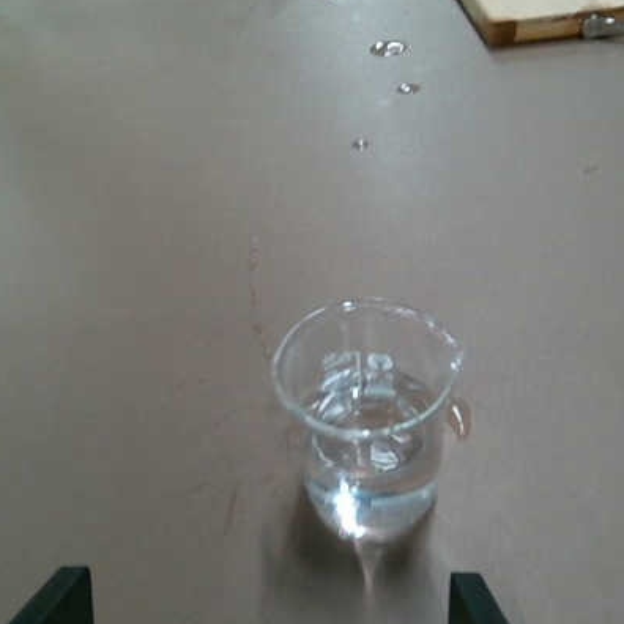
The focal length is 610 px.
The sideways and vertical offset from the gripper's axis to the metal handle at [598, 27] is 200 mm to the right and 252 mm up.
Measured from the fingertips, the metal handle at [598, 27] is 417 mm away.
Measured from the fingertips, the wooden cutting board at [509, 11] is 409 mm away.
